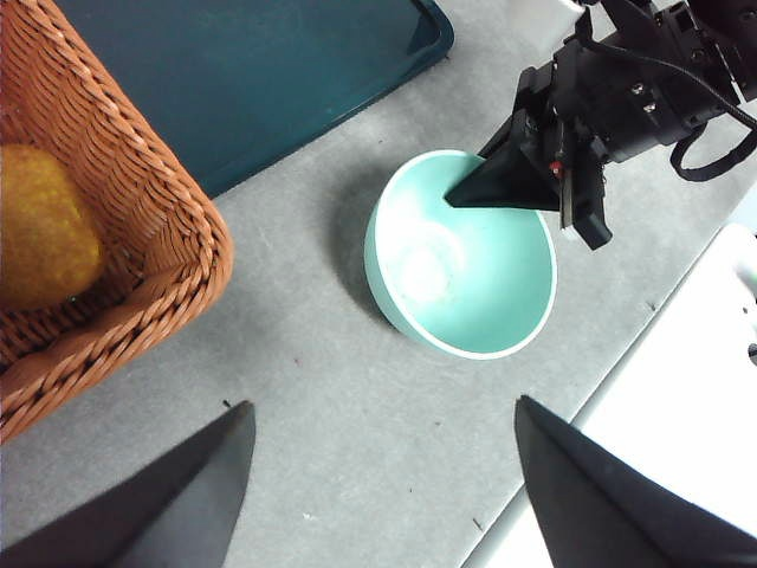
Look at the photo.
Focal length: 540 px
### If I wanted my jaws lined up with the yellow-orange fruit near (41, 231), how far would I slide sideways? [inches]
Maybe 5.6 inches to the left.

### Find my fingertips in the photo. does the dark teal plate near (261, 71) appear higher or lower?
In the photo, the dark teal plate near (261, 71) appears higher than the fingertips.

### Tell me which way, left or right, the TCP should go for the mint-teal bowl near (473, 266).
For the mint-teal bowl near (473, 266), it's right.

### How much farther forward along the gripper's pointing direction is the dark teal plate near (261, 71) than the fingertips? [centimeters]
26.4 centimeters or so.

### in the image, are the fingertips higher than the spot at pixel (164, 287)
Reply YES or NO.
NO.

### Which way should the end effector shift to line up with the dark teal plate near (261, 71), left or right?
It's left for the dark teal plate near (261, 71).

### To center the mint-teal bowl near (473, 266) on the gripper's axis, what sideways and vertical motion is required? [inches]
The gripper should go 2.3 inches to the right and 1.8 inches down.

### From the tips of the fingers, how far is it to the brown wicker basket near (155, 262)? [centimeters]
Distance is 18.4 centimeters.

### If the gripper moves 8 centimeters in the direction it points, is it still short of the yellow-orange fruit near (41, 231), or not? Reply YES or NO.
YES

